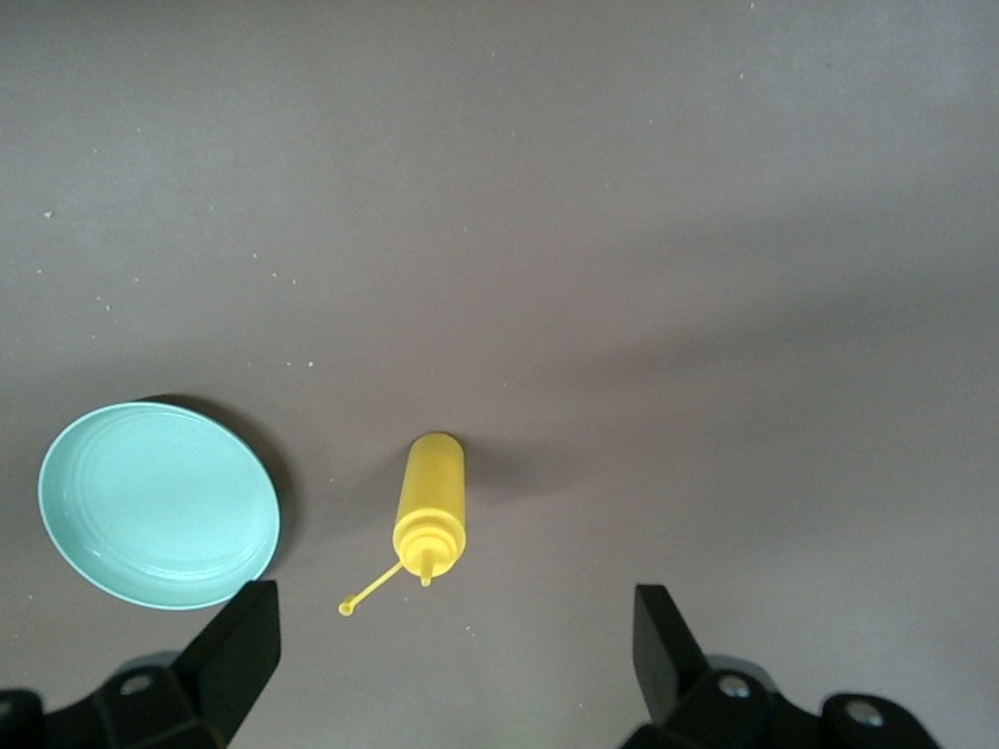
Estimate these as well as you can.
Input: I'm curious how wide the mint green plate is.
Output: Side to side, the width of the mint green plate is about 20 centimeters.
